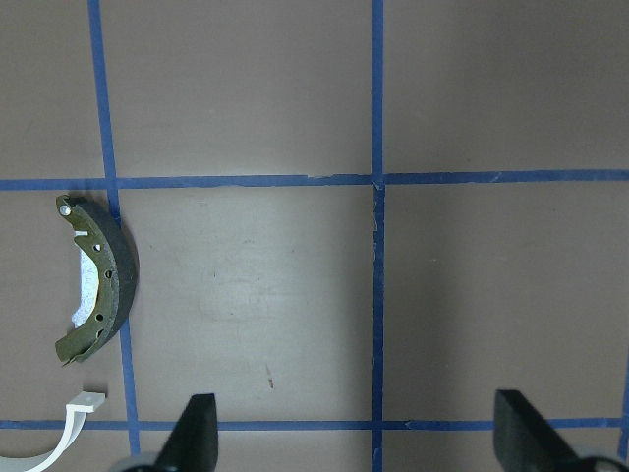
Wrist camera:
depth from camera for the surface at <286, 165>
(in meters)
Its depth is about 0.406 meters.
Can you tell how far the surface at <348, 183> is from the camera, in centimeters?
The depth is 40.7 centimeters.
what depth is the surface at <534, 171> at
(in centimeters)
It's about 40.1 centimeters away.
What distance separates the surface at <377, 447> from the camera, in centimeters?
The depth is 45.0 centimeters.
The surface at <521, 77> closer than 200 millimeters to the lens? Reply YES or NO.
NO
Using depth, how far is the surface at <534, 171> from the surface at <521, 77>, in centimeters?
I'd say 8.2 centimeters.
